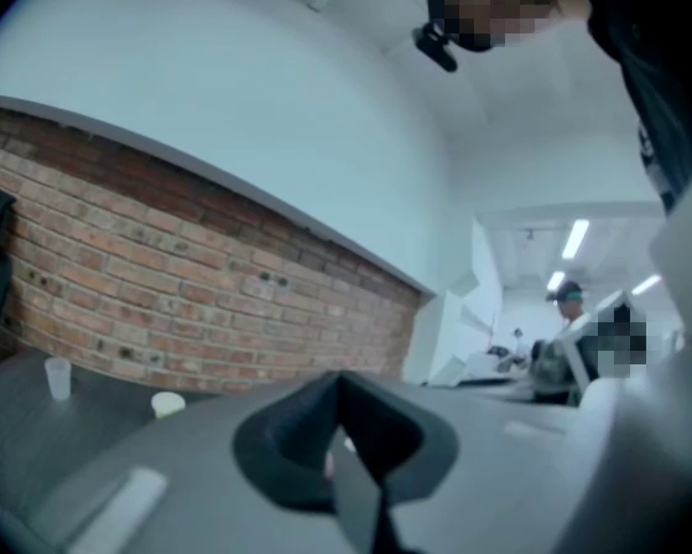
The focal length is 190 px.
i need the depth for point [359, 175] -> 709 mm.
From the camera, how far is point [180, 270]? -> 427 mm.
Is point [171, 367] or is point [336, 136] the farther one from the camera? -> Point [336, 136].
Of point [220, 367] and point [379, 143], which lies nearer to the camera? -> Point [220, 367].
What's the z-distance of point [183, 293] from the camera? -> 433 mm.
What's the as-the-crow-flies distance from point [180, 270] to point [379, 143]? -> 977 mm.
